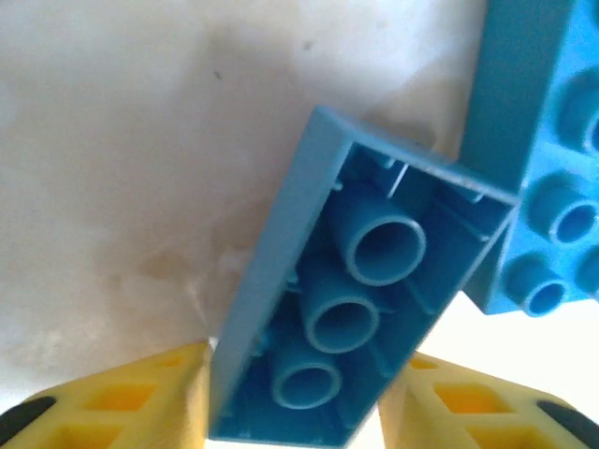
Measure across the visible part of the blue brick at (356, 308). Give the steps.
Real size ≈ 3.7 cm
Edge pixels: (250, 263), (423, 337)
Apparent size = √((423 − 250)² + (337 − 263)²) = 188 px
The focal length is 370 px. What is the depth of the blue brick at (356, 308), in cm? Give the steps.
Distance = focal length × real size ÷ apparent size = 370 × 3.7 ÷ 188 = 7.3 cm
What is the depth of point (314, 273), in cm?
6.9
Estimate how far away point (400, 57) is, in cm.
6.6
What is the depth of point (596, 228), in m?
0.068
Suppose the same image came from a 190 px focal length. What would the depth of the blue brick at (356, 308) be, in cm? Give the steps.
Distance = focal length × real size ÷ apparent size = 190 × 3.7 ÷ 188 = 3.7 cm
